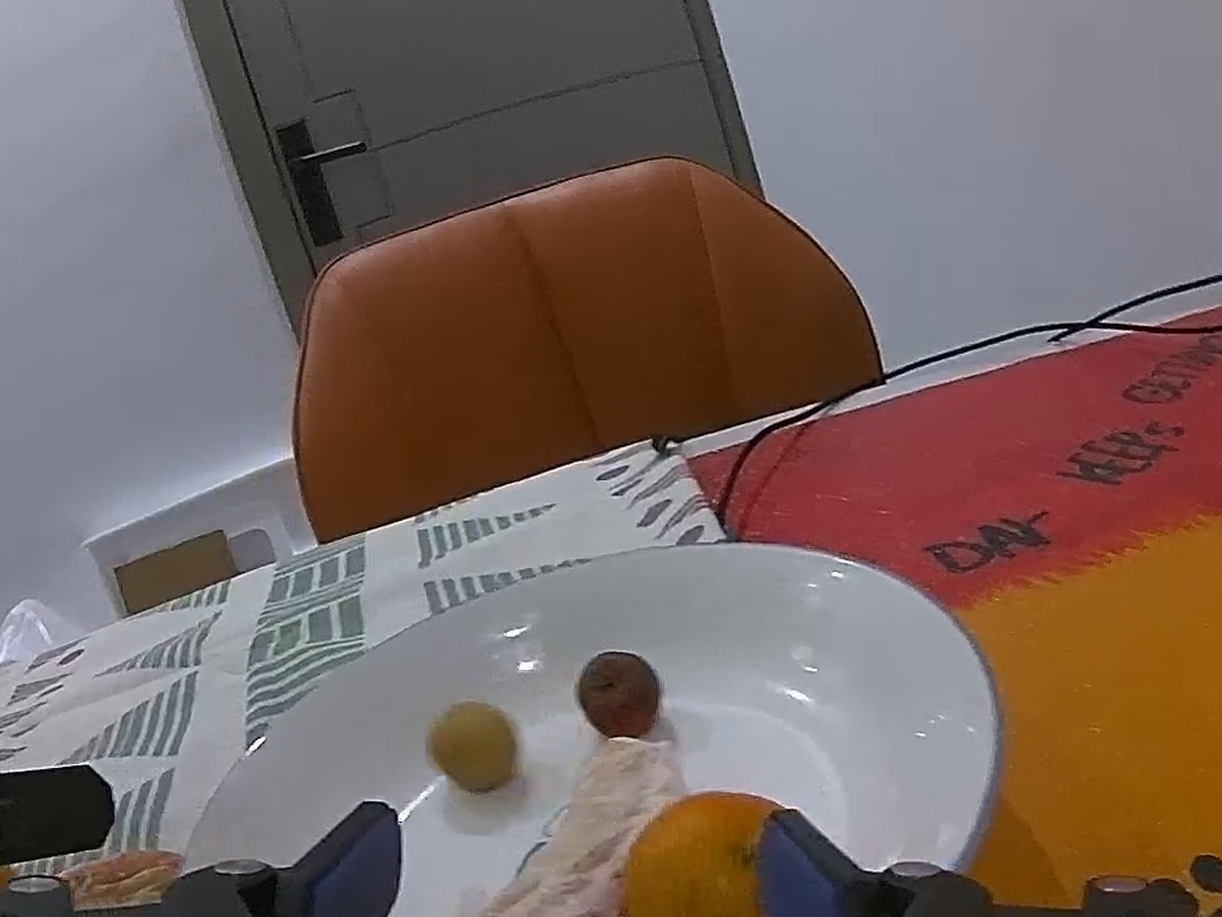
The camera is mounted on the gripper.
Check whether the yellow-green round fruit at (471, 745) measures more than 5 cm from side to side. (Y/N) N
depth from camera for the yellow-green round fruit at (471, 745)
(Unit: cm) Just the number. 27.1
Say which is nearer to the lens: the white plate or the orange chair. white plate
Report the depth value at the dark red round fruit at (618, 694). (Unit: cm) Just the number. 27.0
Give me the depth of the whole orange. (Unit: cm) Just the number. 17.3
